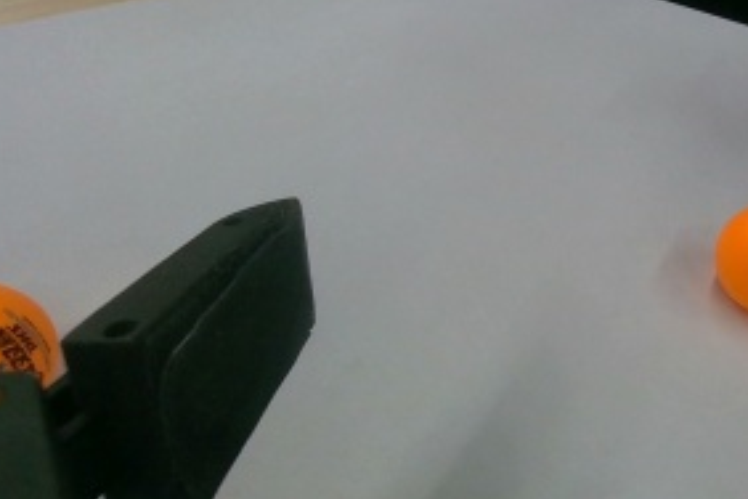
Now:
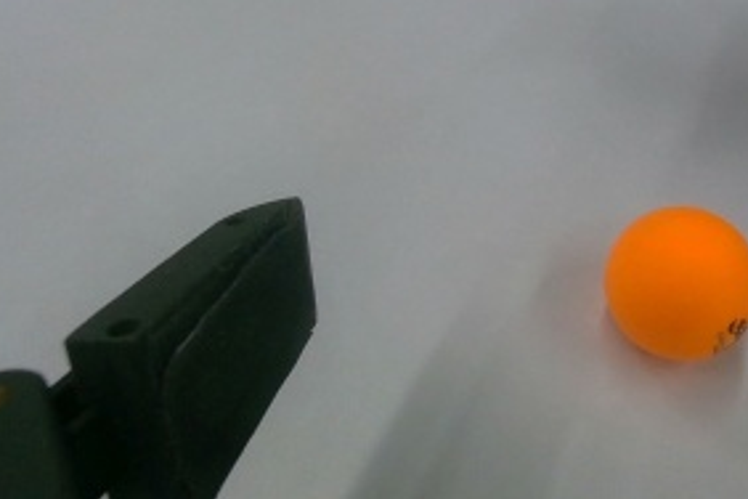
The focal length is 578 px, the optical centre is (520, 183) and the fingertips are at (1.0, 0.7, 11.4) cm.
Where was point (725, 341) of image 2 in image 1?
out of view
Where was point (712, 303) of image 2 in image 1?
out of view
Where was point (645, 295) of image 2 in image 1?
[746, 264]
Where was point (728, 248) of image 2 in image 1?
out of view
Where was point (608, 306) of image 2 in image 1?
[717, 275]
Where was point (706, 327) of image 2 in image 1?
out of view
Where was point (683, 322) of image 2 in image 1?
out of view
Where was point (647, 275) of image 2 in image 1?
out of view
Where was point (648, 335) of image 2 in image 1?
out of view
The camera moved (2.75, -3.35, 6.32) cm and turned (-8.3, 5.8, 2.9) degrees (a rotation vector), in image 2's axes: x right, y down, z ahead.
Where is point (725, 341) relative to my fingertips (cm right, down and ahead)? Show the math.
Match in image 1: out of view, so can't triangulate
Depth by eye ≈ 14.0 cm
Right of the camera = (x - centre x) * depth / focal length = (725 - 520) * 14.0 / 578 = 5.0 cm
Down from the camera = (y - centre y) * depth / focal length = (341 - 183) * 14.0 / 578 = 3.8 cm
Offset = (right, down, depth) - fingertips = (5.0, 3.8, 14.0) - (1.0, 0.7, 11.4) = (4.0, 3.1, 2.6) cm
Would closing now pinch that exact spot? no
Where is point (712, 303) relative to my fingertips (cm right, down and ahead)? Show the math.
Match in image 1: out of view, so can't triangulate
Depth by eye ≈ 13.6 cm
Right of the camera = (x - centre x) * depth / focal length = (712 - 520) * 13.6 / 578 = 4.5 cm
Down from the camera = (y - centre y) * depth / focal length = (303 - 183) * 13.6 / 578 = 2.8 cm
Offset = (right, down, depth) - fingertips = (4.5, 2.8, 13.6) - (1.0, 0.7, 11.4) = (3.5, 2.1, 2.2) cm
Would closing now pinch that exact spot? no
